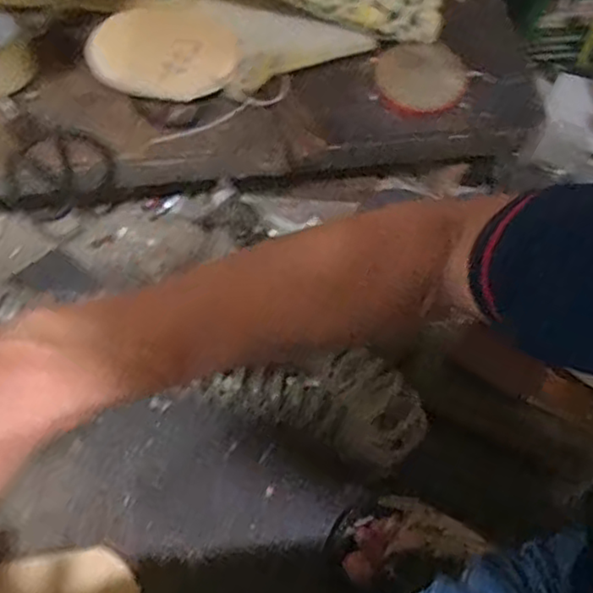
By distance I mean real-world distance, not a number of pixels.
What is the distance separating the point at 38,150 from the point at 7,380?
0.481 m

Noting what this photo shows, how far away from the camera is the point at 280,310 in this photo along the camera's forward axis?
0.328 meters

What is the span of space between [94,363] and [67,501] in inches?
19.53

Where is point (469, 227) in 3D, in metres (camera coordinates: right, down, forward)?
(0.092, -0.037, 0.353)

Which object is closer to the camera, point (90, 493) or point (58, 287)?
point (90, 493)

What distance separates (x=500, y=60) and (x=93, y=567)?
733 millimetres

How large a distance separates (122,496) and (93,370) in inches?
18.94

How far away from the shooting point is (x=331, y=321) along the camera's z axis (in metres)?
0.336

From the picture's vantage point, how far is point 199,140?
2.374 feet

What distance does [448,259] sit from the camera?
354 mm

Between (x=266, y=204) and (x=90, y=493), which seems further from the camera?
(x=266, y=204)

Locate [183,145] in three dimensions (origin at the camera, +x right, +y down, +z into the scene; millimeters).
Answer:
(-121, -163, 726)

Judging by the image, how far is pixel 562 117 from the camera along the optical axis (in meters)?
1.003

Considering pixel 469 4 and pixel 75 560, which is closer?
pixel 75 560

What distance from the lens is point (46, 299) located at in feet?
2.701

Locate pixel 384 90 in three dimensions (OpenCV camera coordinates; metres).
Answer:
(0.098, -0.231, 0.731)

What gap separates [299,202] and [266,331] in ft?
1.860

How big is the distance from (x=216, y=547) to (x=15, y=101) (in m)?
0.510

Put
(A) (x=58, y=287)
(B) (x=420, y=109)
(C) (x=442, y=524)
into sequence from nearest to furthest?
(C) (x=442, y=524)
(B) (x=420, y=109)
(A) (x=58, y=287)

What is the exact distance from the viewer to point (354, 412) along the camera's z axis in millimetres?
696

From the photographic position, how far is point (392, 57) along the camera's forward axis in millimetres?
746

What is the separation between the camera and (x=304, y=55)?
0.738 metres

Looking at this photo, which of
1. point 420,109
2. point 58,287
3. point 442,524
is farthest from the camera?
point 58,287
